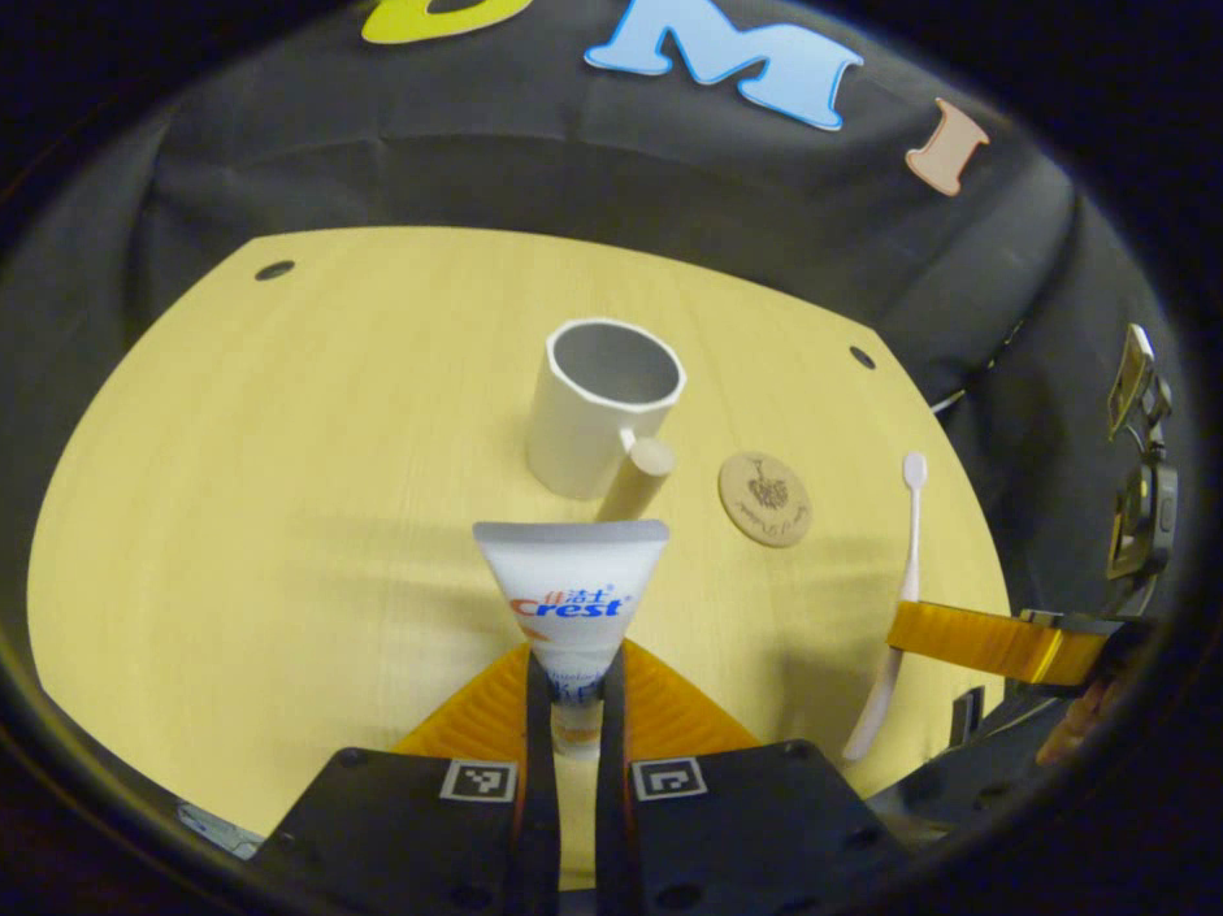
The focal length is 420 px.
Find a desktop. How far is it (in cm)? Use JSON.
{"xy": [264, 519], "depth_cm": 22.0}
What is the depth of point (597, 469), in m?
0.254
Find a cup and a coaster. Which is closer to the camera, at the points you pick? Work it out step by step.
Cup: pixel (602, 404), depth: about 20.8 cm
Coaster: pixel (766, 498), depth: about 32.1 cm
Depths: 20.8 < 32.1
Closer: cup
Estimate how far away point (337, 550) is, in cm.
22.3
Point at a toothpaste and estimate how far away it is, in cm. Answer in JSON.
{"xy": [572, 597], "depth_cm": 9.1}
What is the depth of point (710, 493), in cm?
31.5
